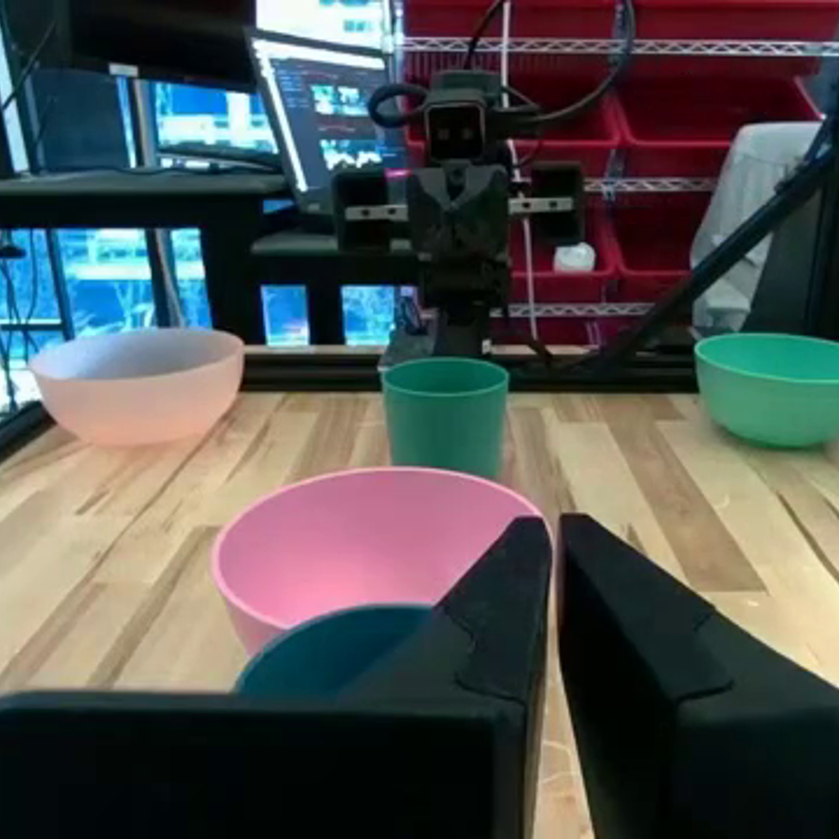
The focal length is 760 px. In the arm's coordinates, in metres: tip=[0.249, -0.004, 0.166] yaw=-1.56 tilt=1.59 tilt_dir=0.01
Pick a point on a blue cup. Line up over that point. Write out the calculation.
Blue cup: at (325, 651)
Spot straight below the gripper: below the picture
Error right in the picture ≈ -0.058 m
Error up in the picture ≈ 0.096 m
Picture right, in the arm's axes = (cos(yaw), sin(yaw)) = (cos(-1.56), sin(-1.56)) = (0.011, -1.000)
Picture up, in the arm's axes = (-sin(yaw), cos(yaw)) = (1.000, 0.011)
Move = error right × picture right + error up × picture up = -0.058 × (0.011, -1.000) + 0.096 × (1.000, 0.011) = (0.095, 0.059) m
Goal = tip + move = (0.249, -0.004) + (0.095, 0.059) = (0.344, 0.055) m
Length of the move = √(0.095² + 0.059²) = 0.112 m
Lined up before moving (within 0.02 m)? 0.112 ≥ 0.02, so no
